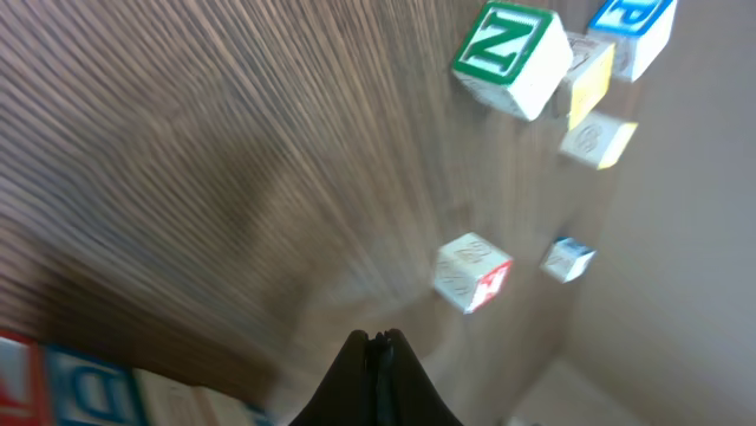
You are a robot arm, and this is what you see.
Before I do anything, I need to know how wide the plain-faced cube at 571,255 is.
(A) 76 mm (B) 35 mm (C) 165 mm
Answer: B
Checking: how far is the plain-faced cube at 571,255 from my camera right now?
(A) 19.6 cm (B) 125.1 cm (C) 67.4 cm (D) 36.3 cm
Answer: D
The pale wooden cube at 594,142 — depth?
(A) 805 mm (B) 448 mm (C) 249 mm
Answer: C
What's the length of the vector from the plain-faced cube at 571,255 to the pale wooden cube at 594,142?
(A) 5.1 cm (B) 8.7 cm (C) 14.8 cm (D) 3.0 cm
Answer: C
